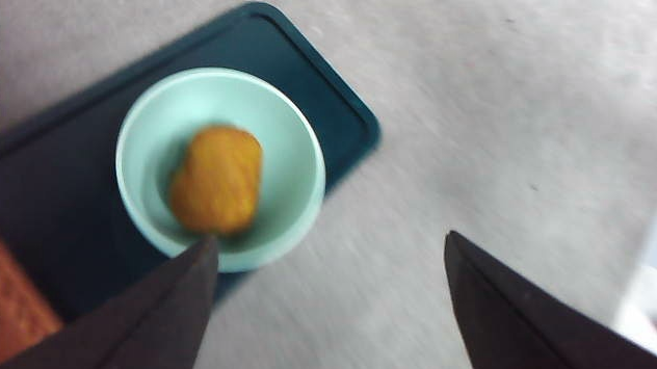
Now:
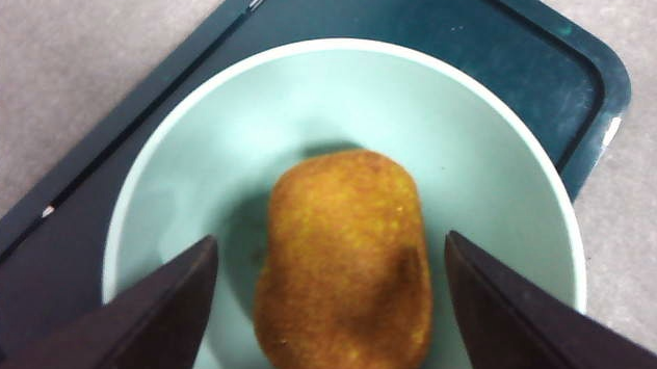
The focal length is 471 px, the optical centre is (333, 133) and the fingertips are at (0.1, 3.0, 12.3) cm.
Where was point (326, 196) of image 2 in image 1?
[221, 144]
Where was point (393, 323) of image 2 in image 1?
[241, 201]
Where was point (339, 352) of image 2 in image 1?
[215, 206]
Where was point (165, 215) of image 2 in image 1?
[143, 135]
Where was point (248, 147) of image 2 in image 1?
[184, 114]
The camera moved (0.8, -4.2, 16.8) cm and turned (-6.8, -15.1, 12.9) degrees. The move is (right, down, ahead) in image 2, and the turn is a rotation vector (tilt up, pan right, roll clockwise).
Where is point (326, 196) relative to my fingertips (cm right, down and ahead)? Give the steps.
In image 1: (221, 144)
Lens distortion: small
Corrected for the turn = (221, 144) rotated by (6.8, 15.1, -12.9) degrees = (345, 99)
Parallax in y = 99 - 196 = -97 px
Pixels from centre = 99 - 133 = -34 px
Depth = (focal length * move down - pixels from centre * move ahead) / parallax = (471 * (-4.2) - (-34) * 16.8) / (-97) = (-1978.2 - (-571.2)) / (-97) = -1407 / (-97) = 14.5 cm
Right of the camera = (x - centre x) * depth / focal length = (326 - 333) * 14.5 / 471 = -0.2 cm
Down from the camera = (y - centre y) * depth / focal length = (196 - 133) * 14.5 / 471 = 1.9 cm
From the fingertips = (right, down, depth) - fingertips = (-0.2, 1.9, 14.5) - (0.1, 3.0, 12.3) = (-0.3, -1.1, 2.2) cm
Would closing now pinch that exact spot? no
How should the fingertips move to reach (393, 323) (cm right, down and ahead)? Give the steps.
In image 1: (241, 201)
Lens distortion: small
Corrected for the turn = (241, 201) rotated by (6.8, 15.1, -12.9) degrees = (377, 149)
Parallax in y = 149 - 323 = -174 px
Pixels from centre = 149 - 133 = 16 px
Depth = (focal length * move down - pixels from centre * move ahead) / parallax = (471 * (-4.2) - 16 * 16.8) / (-174) = (-1978.2 - 268.8) / (-174) = -2247 / (-174) = 12.9 cm
Right of the camera = (x - centre x) * depth / focal length = (393 - 333) * 12.9 / 471 = 1.6 cm
Down from the camera = (y - centre y) * depth / focal length = (323 - 133) * 12.9 / 471 = 5.2 cm
From the fingertips = (right, down, depth) - fingertips = (1.6, 5.2, 12.9) - (0.1, 3.0, 12.3) = (1.5, 2.2, 0.6) cm
Would closing now pinch that exact spot? no
